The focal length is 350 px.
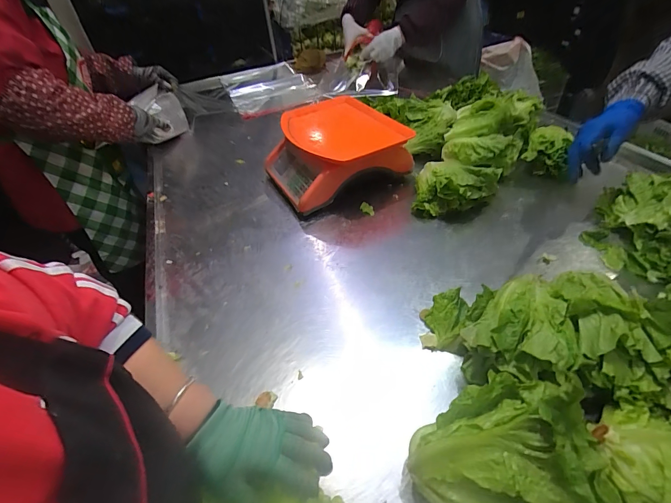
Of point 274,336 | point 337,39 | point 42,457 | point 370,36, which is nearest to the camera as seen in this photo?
point 42,457

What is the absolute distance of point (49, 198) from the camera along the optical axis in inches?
35.49

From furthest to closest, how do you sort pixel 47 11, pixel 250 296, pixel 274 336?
pixel 47 11
pixel 250 296
pixel 274 336

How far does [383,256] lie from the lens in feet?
2.19

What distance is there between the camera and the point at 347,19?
1320mm

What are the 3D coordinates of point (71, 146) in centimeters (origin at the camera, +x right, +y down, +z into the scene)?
(-65.9, -26.2, 86.5)

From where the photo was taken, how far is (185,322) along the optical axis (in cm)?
58.3

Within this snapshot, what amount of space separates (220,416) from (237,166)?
755 millimetres

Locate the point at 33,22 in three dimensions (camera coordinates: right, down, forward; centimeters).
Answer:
(-62.5, -47.4, 71.9)

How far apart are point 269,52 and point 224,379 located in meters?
1.60

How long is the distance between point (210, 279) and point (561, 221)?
70.9cm

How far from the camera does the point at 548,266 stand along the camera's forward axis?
0.61m

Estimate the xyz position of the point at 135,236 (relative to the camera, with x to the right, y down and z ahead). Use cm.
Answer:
(-63.4, -4.8, 109.9)

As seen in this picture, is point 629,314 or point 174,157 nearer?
point 629,314

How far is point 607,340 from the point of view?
390mm

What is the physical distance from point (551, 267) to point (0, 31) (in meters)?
1.05

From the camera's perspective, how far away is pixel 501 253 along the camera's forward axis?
656mm

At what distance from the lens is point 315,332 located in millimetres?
559

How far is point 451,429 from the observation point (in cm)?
35.0

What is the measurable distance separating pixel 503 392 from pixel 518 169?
61.4cm

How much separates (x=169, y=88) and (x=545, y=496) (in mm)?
1306

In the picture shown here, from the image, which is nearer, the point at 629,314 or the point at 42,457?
the point at 42,457

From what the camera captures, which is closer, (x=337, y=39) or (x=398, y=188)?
(x=398, y=188)
